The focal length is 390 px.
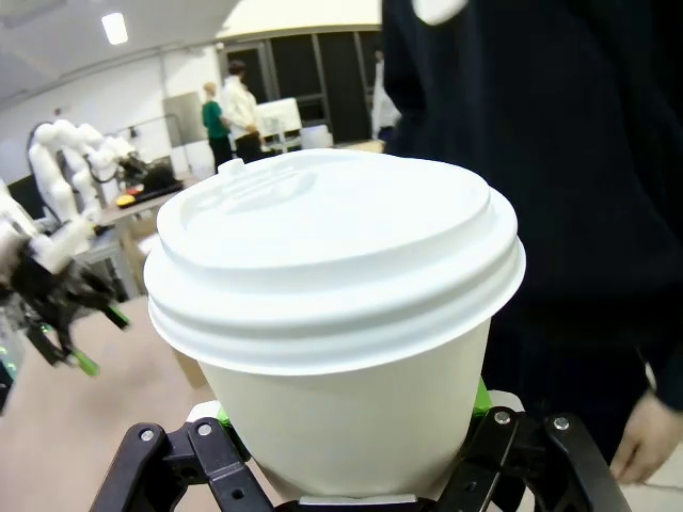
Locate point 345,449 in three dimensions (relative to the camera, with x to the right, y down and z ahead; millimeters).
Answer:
(1, 40, 79)

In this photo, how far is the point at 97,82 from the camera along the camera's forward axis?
4.706 metres

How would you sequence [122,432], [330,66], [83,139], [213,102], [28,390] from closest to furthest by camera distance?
[122,432] → [28,390] → [83,139] → [213,102] → [330,66]

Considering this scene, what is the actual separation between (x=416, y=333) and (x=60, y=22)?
422.7 centimetres

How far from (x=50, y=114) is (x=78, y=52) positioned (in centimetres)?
151.9

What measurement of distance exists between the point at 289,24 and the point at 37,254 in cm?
646.1

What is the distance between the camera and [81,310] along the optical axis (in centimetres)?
41.6

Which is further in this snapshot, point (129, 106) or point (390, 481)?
point (129, 106)

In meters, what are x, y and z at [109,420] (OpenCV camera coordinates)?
(-0.323, 0.217, 0.443)

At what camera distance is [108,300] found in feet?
1.495

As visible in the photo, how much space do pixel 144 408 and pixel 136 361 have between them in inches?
5.21

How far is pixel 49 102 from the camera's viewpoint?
4.405m

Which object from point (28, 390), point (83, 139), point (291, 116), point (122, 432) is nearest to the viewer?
point (122, 432)

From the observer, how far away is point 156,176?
75.26 inches

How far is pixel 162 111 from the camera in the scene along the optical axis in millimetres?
5361

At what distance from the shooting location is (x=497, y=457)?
0.083m

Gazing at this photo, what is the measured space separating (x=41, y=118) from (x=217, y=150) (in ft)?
10.657

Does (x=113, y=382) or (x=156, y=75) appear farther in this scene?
(x=156, y=75)

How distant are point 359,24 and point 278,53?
153.0 cm

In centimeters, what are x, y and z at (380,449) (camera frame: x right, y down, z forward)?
(0.9, 4.1, 8.0)

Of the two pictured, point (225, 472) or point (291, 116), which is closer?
point (225, 472)

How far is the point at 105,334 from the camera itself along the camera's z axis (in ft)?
2.182

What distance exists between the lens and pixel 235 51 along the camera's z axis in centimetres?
551.6
